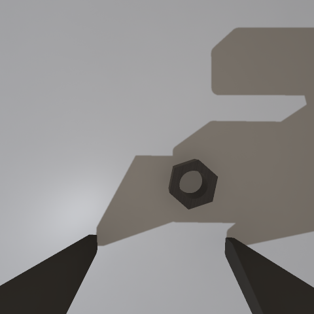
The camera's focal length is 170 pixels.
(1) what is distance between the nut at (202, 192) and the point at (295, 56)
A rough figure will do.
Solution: 11 cm
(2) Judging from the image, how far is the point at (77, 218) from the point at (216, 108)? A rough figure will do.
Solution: 12 cm
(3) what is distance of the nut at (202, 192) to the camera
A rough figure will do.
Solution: 10 cm
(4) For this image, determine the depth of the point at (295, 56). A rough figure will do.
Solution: 11 cm
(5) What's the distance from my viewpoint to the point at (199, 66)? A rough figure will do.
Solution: 11 cm
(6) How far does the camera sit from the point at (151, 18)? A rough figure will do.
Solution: 11 cm
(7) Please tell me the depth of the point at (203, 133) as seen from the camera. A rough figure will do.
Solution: 11 cm
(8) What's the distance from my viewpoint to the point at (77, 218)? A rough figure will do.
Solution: 11 cm
